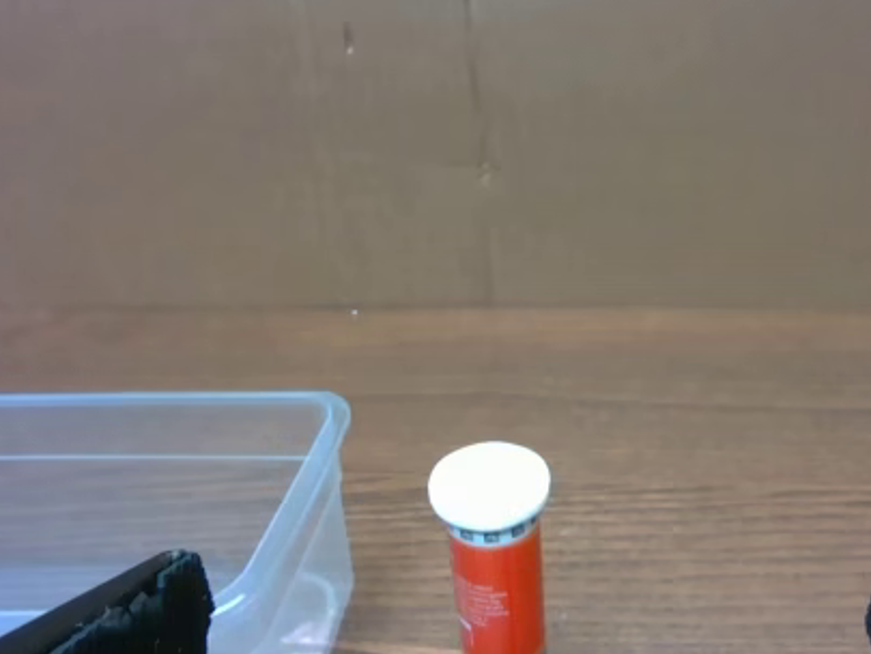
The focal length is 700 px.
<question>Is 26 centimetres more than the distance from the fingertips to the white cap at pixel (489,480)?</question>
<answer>yes</answer>
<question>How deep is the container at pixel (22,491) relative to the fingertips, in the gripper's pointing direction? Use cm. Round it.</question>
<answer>22</answer>
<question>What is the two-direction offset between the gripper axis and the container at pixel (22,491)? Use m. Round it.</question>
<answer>left 0.27, then down 0.15</answer>
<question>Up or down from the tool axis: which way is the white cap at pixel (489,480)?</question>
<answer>down</answer>
